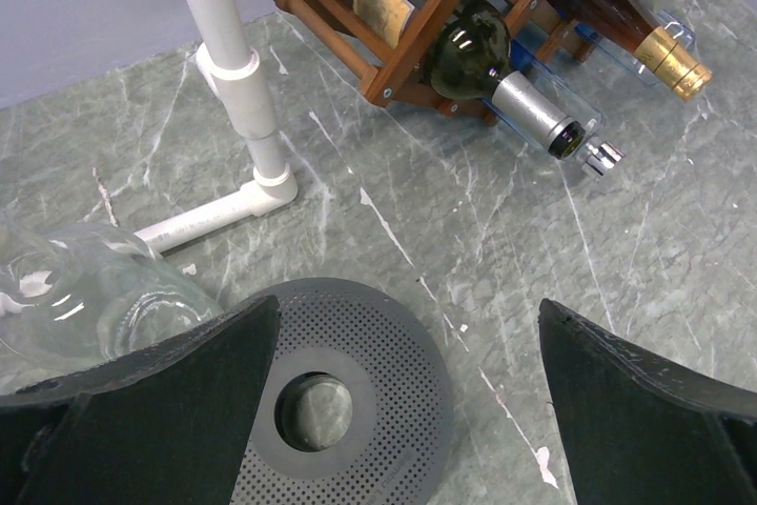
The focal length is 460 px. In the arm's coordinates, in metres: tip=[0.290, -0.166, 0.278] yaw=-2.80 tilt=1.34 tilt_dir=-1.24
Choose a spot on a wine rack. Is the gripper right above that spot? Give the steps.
Wine rack: pixel (391, 83)
Going straight down, the gripper lands at: (397, 399)
Gap right in the picture ~ -0.014 m
Gap up in the picture ~ 0.197 m
Picture right, in the arm's axes = (cos(yaw), sin(yaw)) = (cos(-2.80), sin(-2.80)) = (-0.942, -0.335)
Picture up, in the arm's axes = (-sin(yaw), cos(yaw)) = (0.335, -0.942)
Move = gap right * picture right + gap up * picture up = -0.014 * (-0.942, -0.335) + 0.197 * (0.335, -0.942) = (0.079, -0.181) m
New position = tip + move = (0.290, -0.166) + (0.079, -0.181) = (0.369, -0.347) m
Distance to move = sqrt(0.079**2 + (-0.181)**2) = 0.197 m
Lined up (within 0.02 m)? 0.197 >= 0.02, so no
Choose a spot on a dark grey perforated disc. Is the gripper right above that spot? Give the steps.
Dark grey perforated disc: pixel (353, 337)
Going straight down, the gripper lands at: (397, 399)
Gap right in the picture ~ -0.034 m
Gap up in the picture ~ 0.044 m
Picture right, in the arm's axes = (cos(yaw), sin(yaw)) = (cos(-2.80), sin(-2.80)) = (-0.942, -0.335)
Picture up, in the arm's axes = (-sin(yaw), cos(yaw)) = (0.335, -0.942)
Move = gap right * picture right + gap up * picture up = -0.034 * (-0.942, -0.335) + 0.044 * (0.335, -0.942) = (0.047, -0.030) m
New position = tip + move = (0.290, -0.166) + (0.047, -0.030) = (0.337, -0.196) m
Distance to move = sqrt(0.047**2 + (-0.030)**2) = 0.056 m
Lined up (within 0.02 m)? 0.056 >= 0.02, so no
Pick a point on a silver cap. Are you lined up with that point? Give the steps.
Silver cap: pixel (605, 155)
Going straight down, the gripper lands at: (397, 399)
Gap right in the picture ~ 0.175 m
Gap up in the picture ~ 0.209 m
Picture right, in the arm's axes = (cos(yaw), sin(yaw)) = (cos(-2.80), sin(-2.80)) = (-0.942, -0.335)
Picture up, in the arm's axes = (-sin(yaw), cos(yaw)) = (0.335, -0.942)
Move = gap right * picture right + gap up * picture up = 0.175 * (-0.942, -0.335) + 0.209 * (0.335, -0.942) = (-0.095, -0.256) m
New position = tip + move = (0.290, -0.166) + (-0.095, -0.256) = (0.195, -0.422) m
Distance to move = sqrt((-0.095)**2 + (-0.256)**2) = 0.273 m
Lined up (within 0.02 m)? 0.273 >= 0.02, so no
